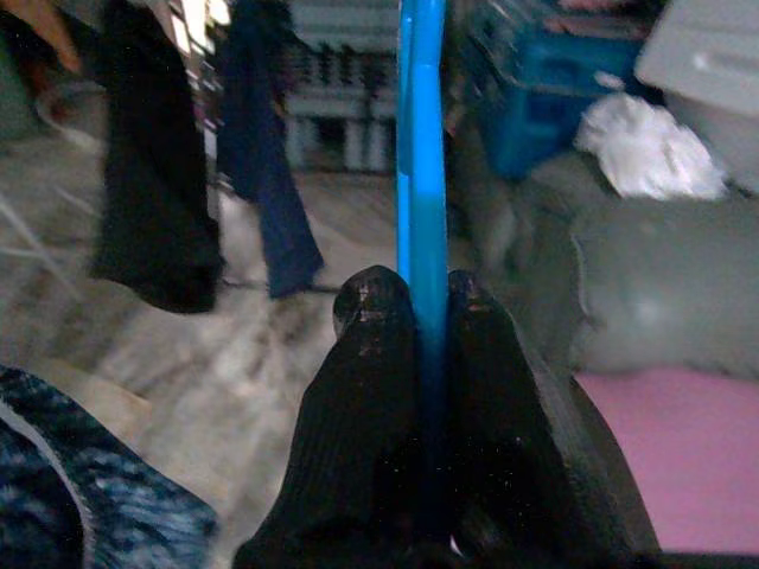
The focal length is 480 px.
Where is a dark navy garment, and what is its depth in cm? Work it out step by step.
Pixel: (252, 145)
Edges: (227, 38), (289, 293)
Size in pixels = √((289 − 227)² + (293 − 38)²) = 262 px
Real size ≈ 31.9 cm
Distance from the camera = focal length × real size / size in pixels = 480 × 31.9 / 262 = 58.4 cm
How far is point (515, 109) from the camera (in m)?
0.821
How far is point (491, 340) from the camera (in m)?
0.071
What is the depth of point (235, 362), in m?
1.064
